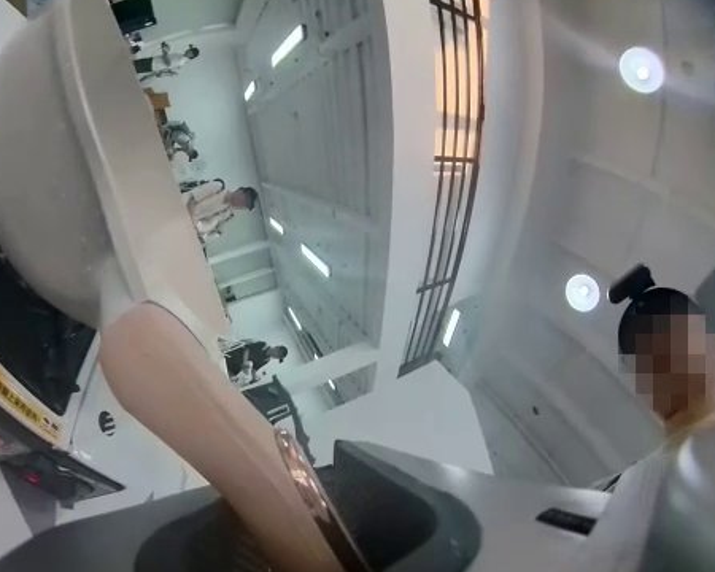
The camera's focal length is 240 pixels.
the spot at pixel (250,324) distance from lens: 470 centimetres
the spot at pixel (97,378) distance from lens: 13 centimetres
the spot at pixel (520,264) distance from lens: 361 centimetres
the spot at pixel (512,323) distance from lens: 390 centimetres
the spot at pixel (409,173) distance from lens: 210 centimetres
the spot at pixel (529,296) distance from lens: 357 centimetres
